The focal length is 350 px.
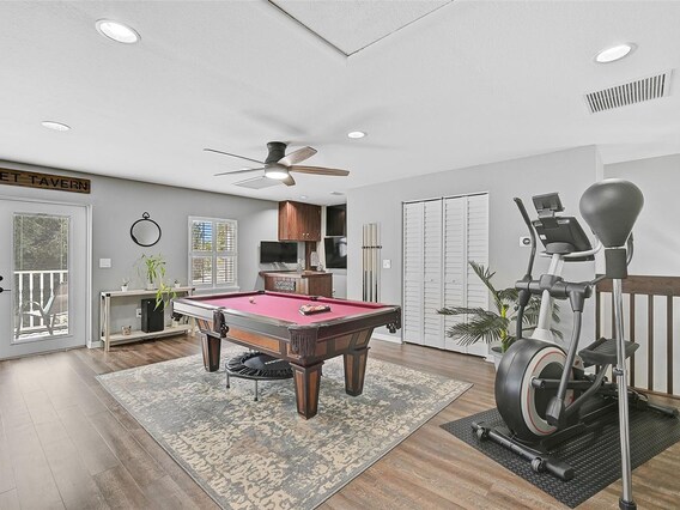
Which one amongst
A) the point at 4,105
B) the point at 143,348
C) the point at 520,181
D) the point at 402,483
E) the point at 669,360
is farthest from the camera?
the point at 143,348

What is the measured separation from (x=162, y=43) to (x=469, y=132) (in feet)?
8.46

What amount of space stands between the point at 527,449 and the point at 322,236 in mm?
6313

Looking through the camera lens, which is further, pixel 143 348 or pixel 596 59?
pixel 143 348

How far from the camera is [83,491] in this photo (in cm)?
196

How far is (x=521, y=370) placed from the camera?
7.49 feet

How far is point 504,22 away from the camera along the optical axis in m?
1.70

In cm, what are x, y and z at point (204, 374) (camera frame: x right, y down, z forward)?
(-146, 129, 381)

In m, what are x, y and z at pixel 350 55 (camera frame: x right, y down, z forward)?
(0.06, -1.14, 2.00)

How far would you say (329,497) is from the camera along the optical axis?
74.2 inches

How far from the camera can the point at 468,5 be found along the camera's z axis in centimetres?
159

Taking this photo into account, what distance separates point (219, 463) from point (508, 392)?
1.90m

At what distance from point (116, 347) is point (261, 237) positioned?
10.6 ft

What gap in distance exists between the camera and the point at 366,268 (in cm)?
570

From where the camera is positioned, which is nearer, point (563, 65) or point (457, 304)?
point (563, 65)

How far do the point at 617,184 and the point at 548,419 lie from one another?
1419mm

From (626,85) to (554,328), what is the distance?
251 cm

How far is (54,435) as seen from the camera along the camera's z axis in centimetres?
256

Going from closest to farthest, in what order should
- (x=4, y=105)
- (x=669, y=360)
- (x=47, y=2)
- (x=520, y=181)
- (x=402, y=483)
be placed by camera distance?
(x=47, y=2) < (x=402, y=483) < (x=4, y=105) < (x=669, y=360) < (x=520, y=181)

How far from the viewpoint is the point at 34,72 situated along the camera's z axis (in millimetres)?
2223

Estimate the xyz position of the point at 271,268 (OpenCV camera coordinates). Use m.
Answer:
(-1.46, 0.29, 7.47)

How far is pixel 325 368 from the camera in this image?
4.01 metres
